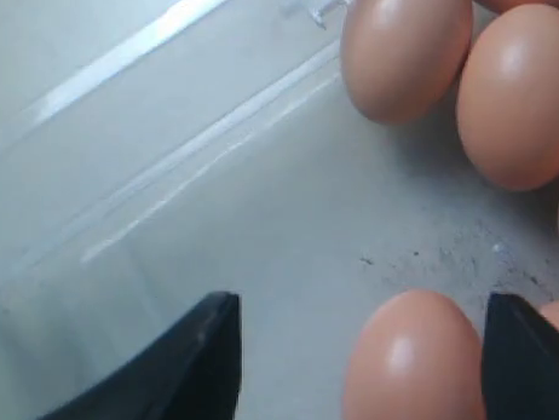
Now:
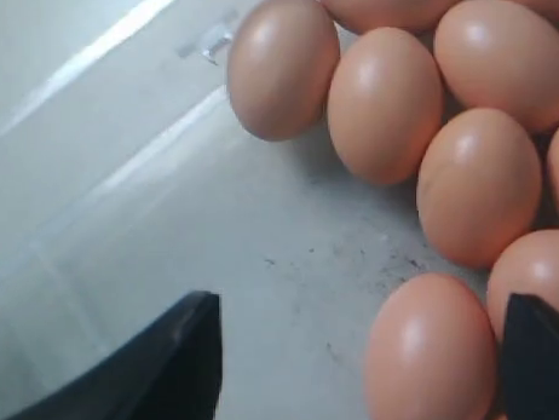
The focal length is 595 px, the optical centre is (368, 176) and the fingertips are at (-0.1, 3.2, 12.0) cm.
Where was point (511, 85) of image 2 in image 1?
out of view
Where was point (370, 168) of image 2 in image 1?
[505, 169]
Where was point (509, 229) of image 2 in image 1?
out of view
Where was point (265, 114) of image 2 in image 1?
[384, 91]
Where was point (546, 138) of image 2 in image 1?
out of view
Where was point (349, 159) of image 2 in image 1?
[478, 155]
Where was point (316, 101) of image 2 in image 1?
[446, 82]
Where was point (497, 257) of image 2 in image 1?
out of view
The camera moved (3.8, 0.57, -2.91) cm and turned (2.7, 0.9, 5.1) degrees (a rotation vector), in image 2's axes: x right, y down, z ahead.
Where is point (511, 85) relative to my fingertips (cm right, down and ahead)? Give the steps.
Same point in image 1: out of view, so can't triangulate
Estimated depth ≈ 20.0 cm
Right of the camera = (x − centre x) × depth ÷ focal length = (511 − 368) × 20.0 ÷ 595 = 4.8 cm
Down from the camera = (y − centre y) × depth ÷ focal length = (85 − 176) × 20.0 ÷ 595 = -3.1 cm
Offset = (right, down, depth) − fingertips = (4.8, -3.1, 20.0) − (-0.1, 3.2, 12.0) = (4.9, -6.3, 8.0) cm
If I closed now, would that point be between the fingertips? no
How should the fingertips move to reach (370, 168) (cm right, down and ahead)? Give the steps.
Same point in image 1: (505, 169)
Lens distortion: small
Corrected for the turn = (505, 169) rotated by (-2.7, -0.9, -5.1) degrees = (495, 185)
Parallax in x = 495 − 370 = 125 px
Pixels from centre = 495 − 368 = 127 px
Depth = (focal length × move right − pixels from centre × move ahead) ÷ parallax = (595 × 3.8 − 127 × (-2.91)) ÷ 125 = (2261 − (-369.57)) ÷ 125 = 2630.57 ÷ 125 = 21.0 cm
Right of the camera = (x − centre x) × depth ÷ focal length = (370 − 368) × 21.0 ÷ 595 = 0.1 cm
Down from the camera = (y − centre y) × depth ÷ focal length = (168 − 176) × 21.0 ÷ 595 = -0.3 cm
Offset = (right, down, depth) − fingertips = (0.1, -0.3, 21.0) − (-0.1, 3.2, 12.0) = (0.2, -3.5, 9.0) cm
If I closed now, would that point be between the fingertips? no
